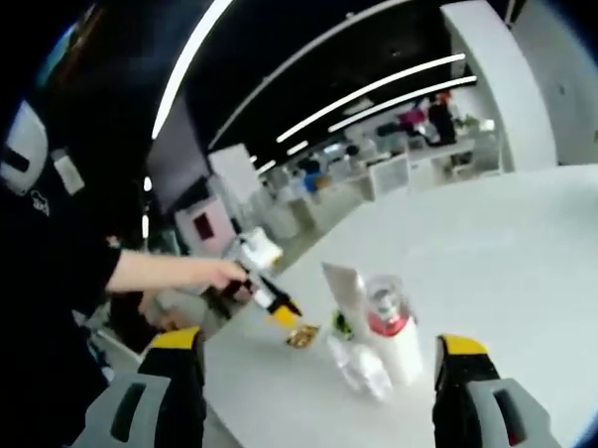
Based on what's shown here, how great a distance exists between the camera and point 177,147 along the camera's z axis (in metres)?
0.662

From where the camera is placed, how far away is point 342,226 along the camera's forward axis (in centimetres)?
98.5

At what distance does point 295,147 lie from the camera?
5.314m

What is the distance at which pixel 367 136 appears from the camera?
4.629 meters

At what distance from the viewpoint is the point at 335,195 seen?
2810mm

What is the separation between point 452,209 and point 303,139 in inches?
200.89

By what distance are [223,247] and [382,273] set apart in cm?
64.1

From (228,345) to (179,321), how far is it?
1359 mm

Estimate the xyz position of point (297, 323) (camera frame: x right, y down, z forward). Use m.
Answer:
(-0.007, 0.230, 0.450)

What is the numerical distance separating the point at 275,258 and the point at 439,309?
32.3 cm

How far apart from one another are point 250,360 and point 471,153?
2465 millimetres

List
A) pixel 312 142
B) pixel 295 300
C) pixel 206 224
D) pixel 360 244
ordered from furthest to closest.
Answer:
1. pixel 312 142
2. pixel 206 224
3. pixel 360 244
4. pixel 295 300

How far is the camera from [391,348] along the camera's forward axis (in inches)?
6.73

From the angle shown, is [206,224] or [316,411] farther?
[206,224]

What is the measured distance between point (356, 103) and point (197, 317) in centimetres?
516.6

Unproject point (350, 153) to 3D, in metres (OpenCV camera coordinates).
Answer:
(1.252, -1.782, 4.927)

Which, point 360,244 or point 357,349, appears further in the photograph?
point 360,244

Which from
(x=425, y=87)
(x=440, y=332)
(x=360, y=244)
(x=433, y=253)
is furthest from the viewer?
(x=425, y=87)

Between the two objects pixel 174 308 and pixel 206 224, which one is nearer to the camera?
pixel 206 224

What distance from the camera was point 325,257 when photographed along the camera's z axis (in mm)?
735

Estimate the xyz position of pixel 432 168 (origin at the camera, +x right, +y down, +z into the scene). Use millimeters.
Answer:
(1448, -648, 1918)

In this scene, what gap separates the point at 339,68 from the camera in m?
3.004

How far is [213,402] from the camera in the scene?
0.282 meters
